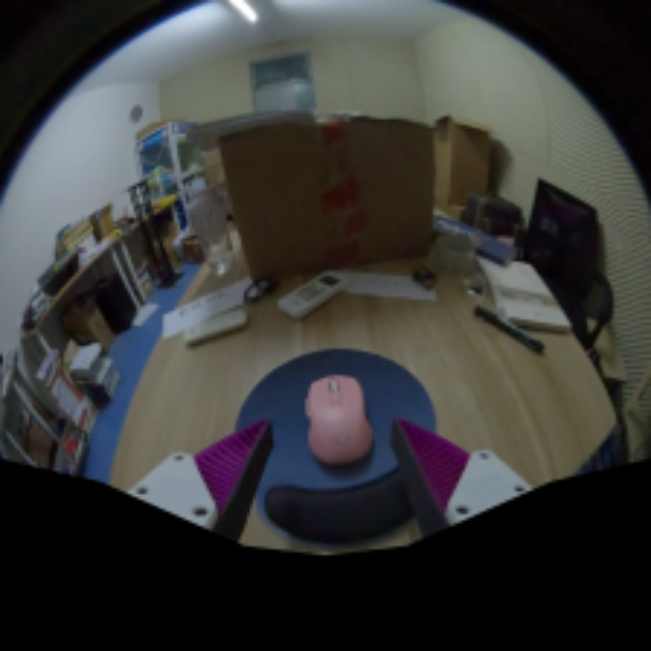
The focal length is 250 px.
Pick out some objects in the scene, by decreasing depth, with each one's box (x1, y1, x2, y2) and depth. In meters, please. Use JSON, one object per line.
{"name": "cardboard box", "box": [203, 148, 224, 186], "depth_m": 2.460}
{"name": "cardboard box", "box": [183, 235, 203, 264], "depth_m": 2.392}
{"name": "cardboard box", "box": [436, 203, 465, 221], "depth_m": 1.786}
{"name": "cardboard box", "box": [433, 116, 491, 206], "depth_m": 1.496}
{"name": "clear plastic bottle", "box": [189, 186, 235, 276], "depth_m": 0.486}
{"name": "white paper sheet", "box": [346, 273, 436, 302], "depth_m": 0.485}
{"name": "white paper sheet", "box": [163, 279, 253, 340], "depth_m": 0.465}
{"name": "white remote control", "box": [279, 270, 346, 320], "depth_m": 0.432}
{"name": "cardboard box", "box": [221, 119, 433, 279], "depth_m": 0.420}
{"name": "white remote control", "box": [186, 308, 247, 346], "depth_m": 0.411}
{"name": "white book", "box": [477, 259, 573, 331], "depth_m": 0.380}
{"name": "black marker pen", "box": [474, 305, 543, 355], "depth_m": 0.360}
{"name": "dark blue mouse pad", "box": [235, 349, 436, 512], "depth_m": 0.289}
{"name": "pink computer mouse", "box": [305, 375, 372, 465], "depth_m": 0.221}

